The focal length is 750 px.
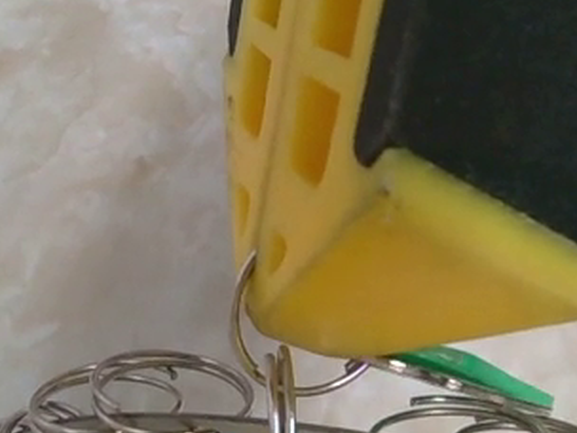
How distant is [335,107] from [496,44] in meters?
0.02

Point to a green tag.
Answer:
(471,376)

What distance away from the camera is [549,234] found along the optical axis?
0.07 meters

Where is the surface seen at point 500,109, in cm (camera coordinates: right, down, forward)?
(1.7, -0.9, 6.0)

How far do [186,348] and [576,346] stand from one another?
0.438 feet

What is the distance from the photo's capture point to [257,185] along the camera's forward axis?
3.45 inches

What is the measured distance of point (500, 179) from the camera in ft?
0.21

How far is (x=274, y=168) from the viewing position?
3.26 inches

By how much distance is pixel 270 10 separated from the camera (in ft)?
0.29

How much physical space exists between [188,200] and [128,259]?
3.6cm

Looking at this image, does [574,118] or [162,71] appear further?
[162,71]

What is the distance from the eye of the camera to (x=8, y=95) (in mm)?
378

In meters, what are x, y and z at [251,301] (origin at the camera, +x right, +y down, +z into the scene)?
(-0.004, 0.010, 0.090)

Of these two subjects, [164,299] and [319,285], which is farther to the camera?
[164,299]

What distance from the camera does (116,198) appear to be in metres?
0.32

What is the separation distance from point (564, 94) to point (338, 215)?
0.85 inches

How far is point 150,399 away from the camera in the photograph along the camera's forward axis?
0.26m

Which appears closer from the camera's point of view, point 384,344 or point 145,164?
point 384,344
